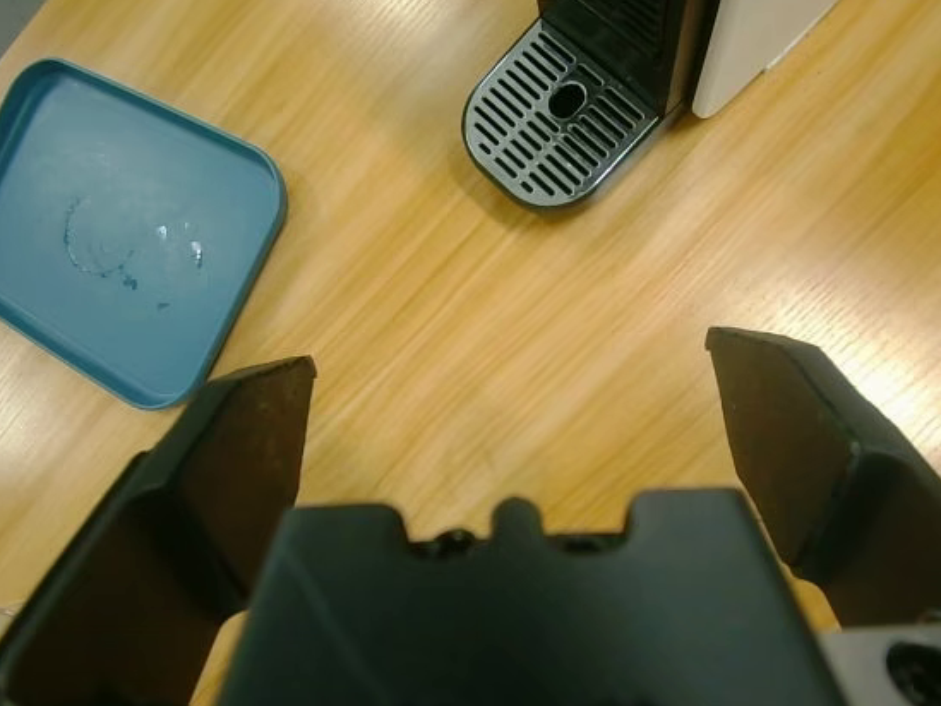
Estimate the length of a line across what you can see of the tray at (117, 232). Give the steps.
True size ≈ 17.1 cm
Edge pixels: (51, 353), (168, 109)
Apparent size = √((168 - 51)² + (353 - 109)²) = 271 px
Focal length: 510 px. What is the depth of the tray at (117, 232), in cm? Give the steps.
Distance = focal length · true size / apparent size = 510 · 17.1 / 271 = 32.2 cm
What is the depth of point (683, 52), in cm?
20.4
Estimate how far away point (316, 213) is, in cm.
30.0
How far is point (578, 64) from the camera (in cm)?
25.2
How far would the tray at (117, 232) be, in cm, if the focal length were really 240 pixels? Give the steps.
Distance = focal length · true size / apparent size = 240 · 17.1 / 271 = 15.1 cm
